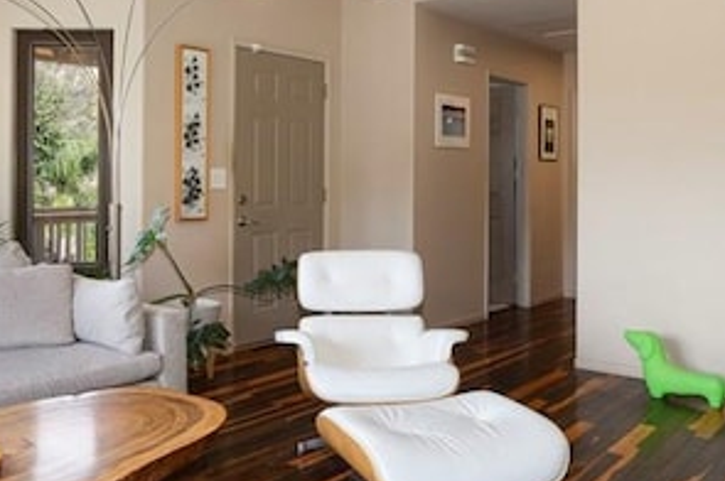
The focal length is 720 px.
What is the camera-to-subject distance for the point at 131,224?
4276 mm

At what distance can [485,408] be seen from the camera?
104 inches

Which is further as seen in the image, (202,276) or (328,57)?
(328,57)

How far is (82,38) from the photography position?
4275 mm

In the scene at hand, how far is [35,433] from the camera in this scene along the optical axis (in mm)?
2108

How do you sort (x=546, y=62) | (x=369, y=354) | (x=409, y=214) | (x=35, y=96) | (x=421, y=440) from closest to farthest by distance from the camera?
(x=421, y=440) < (x=369, y=354) < (x=35, y=96) < (x=409, y=214) < (x=546, y=62)

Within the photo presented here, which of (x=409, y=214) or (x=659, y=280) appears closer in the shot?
(x=659, y=280)

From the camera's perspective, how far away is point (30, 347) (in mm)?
3079

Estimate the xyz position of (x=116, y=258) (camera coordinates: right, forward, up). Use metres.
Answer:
(-1.41, 4.01, -0.10)

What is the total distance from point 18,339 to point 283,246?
2402 mm

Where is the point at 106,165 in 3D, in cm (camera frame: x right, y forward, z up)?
(-162, 440, 48)

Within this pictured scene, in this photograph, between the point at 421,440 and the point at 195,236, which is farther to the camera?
the point at 195,236

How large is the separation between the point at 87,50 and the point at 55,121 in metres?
0.50

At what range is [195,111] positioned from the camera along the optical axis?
4500 millimetres

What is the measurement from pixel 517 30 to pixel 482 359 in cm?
303

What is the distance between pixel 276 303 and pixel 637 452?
8.59 feet

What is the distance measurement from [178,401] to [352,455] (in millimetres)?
625

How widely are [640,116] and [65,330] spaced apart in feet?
11.3

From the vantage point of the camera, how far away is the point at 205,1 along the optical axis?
4499 mm

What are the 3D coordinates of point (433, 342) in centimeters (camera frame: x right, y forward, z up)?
(30, 332, -44)

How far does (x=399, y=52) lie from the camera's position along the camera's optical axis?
17.5 ft

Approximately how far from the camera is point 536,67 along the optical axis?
271 inches

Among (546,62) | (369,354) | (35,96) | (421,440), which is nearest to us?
(421,440)
